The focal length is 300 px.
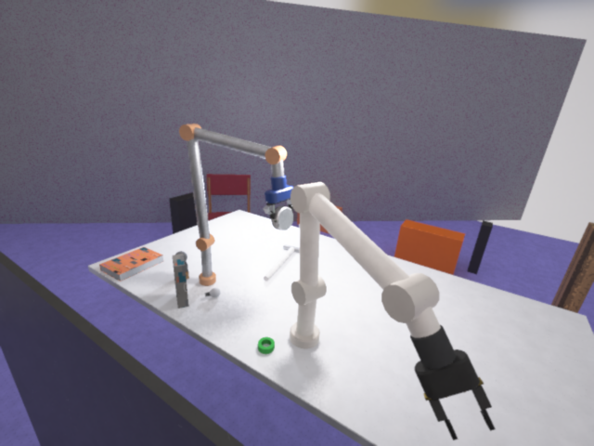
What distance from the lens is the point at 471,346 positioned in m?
1.02

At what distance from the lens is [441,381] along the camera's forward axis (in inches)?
21.90

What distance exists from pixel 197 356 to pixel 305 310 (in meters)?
1.34

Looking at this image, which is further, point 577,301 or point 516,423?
point 577,301

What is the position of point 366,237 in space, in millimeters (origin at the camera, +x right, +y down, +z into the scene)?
(158, 33, 687)

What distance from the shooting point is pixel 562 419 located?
79.2 cm

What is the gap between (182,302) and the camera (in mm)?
1102

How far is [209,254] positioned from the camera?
1211mm

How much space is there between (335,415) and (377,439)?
0.353 ft

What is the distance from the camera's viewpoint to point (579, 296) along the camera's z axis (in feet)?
6.59

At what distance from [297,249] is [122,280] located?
79.3cm

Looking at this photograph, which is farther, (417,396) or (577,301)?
(577,301)

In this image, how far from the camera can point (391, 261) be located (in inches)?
24.88

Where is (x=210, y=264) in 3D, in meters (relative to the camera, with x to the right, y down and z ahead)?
(-0.355, 0.169, 1.230)

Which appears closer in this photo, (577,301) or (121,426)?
(121,426)

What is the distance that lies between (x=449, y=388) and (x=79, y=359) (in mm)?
725

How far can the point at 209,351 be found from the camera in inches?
77.59
